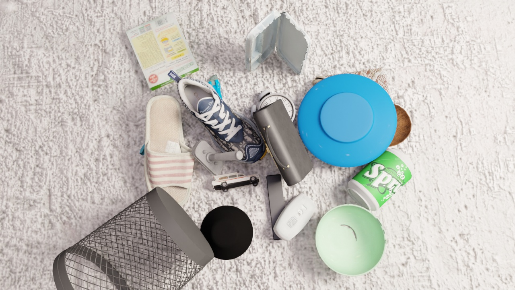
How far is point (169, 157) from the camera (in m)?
0.817
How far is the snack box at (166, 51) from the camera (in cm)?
93.4
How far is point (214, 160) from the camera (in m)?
0.800
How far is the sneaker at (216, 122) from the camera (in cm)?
83.0
